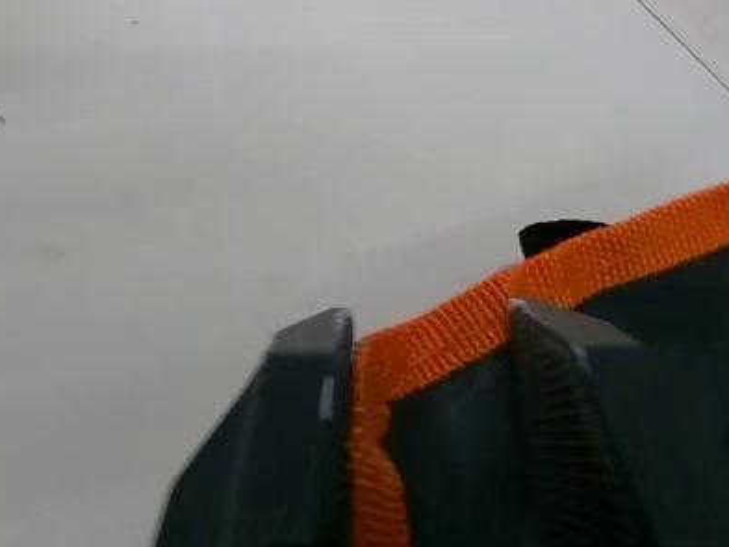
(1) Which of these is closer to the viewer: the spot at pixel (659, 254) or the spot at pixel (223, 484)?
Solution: the spot at pixel (223, 484)
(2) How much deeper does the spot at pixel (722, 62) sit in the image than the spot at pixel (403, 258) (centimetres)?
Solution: 11.1cm
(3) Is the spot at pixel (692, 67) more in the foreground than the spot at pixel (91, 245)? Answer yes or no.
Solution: no
